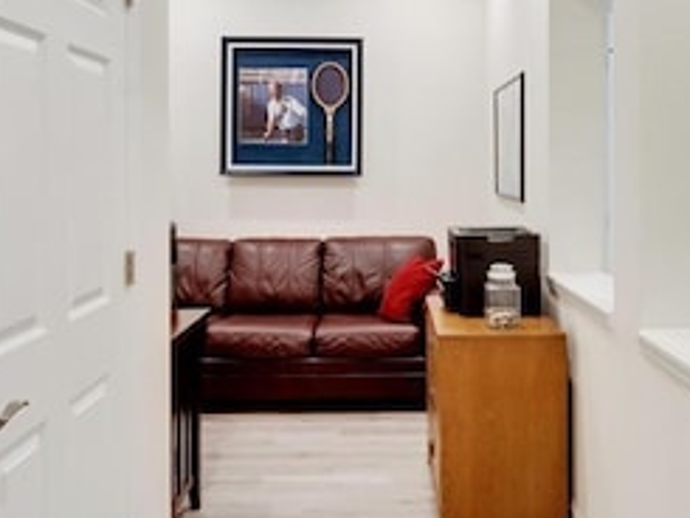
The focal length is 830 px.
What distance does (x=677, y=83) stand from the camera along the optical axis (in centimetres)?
214

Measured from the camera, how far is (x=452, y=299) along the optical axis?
360cm

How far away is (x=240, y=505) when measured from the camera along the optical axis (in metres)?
3.52

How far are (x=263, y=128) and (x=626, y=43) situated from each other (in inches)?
142

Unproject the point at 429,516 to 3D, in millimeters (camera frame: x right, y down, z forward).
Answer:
(346, 1022, 3363)

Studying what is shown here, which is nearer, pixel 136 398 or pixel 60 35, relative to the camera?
pixel 60 35

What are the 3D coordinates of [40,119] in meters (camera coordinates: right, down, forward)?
(-0.61, -0.29, 1.69)

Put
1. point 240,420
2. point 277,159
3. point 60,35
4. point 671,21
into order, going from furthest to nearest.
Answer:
point 277,159, point 240,420, point 671,21, point 60,35

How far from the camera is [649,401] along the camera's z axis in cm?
218

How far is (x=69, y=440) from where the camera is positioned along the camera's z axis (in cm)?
187

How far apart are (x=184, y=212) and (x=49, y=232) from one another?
13.0 feet

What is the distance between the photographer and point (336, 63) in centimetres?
556

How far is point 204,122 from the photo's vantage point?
222 inches

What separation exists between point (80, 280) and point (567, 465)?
198 cm

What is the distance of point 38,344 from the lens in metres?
1.69

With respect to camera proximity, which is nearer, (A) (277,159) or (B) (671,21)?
(B) (671,21)

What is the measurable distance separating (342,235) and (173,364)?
270 centimetres

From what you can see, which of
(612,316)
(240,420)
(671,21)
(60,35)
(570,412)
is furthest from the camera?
(240,420)

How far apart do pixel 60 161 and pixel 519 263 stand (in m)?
2.18

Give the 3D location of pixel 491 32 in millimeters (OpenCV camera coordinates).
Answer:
(938, -1447, 5135)

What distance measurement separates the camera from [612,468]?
2.56 metres

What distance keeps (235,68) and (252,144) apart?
1.72 ft
